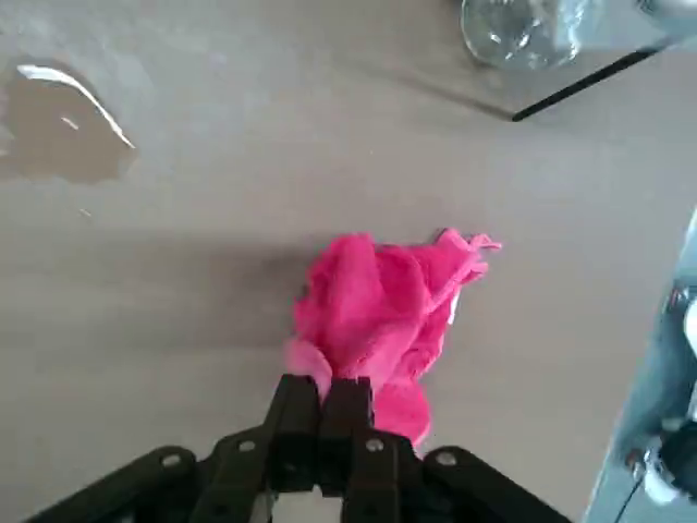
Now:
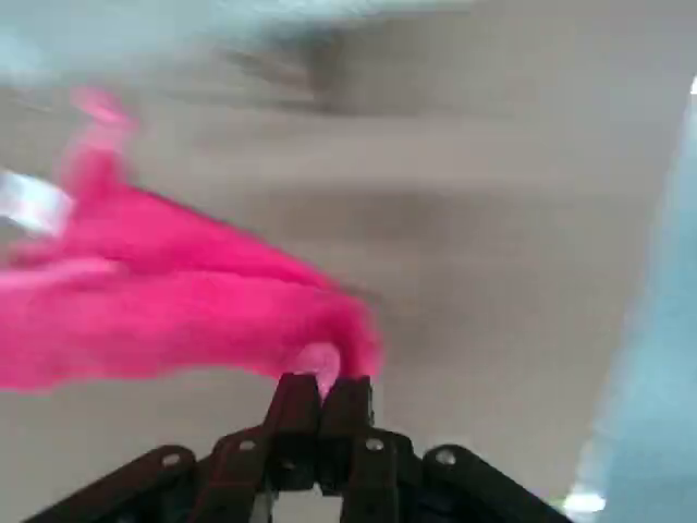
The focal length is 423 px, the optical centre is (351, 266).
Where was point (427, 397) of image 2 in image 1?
[533, 354]
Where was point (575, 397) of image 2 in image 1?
[623, 360]
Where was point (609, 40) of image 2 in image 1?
[677, 105]
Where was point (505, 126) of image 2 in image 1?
[615, 150]
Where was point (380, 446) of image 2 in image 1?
on the gripper
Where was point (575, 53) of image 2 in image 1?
[659, 109]
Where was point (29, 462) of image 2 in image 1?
[201, 402]
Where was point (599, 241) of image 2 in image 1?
[653, 241]
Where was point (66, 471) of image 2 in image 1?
[233, 413]
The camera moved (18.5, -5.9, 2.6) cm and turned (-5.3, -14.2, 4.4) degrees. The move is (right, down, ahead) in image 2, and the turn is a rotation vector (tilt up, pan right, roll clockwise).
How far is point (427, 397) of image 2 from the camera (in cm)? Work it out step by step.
In image 1: (533, 354)
Lens distortion: small
Corrected for the turn = (533, 354) rotated by (5.3, 14.2, -4.4) degrees = (677, 304)
Shift in x = 677 - 427 = 250 px
Pixels from centre = 677 - 351 = 326 px
Depth = (focal length · move right - pixels from centre · move ahead) / shift = (423 · 18.5 - 326 · 2.6) / 250 = (7825.5 - 847.6) / 250 = 6977.9 / 250 = 27.9 cm
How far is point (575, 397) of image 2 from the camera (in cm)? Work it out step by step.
In image 1: (623, 360)
Lens distortion: small
Corrected for the turn = (623, 360) rotated by (5.3, 14.2, -4.4) degrees = (804, 306)
Shift in x = 804 - 575 = 229 px
Pixels from centre = 804 - 351 = 453 px
Depth = (focal length · move right - pixels from centre · move ahead) / shift = (423 · 18.5 - 453 · 2.6) / 229 = (7825.5 - 1177.8) / 229 = 6647.7 / 229 = 29.0 cm
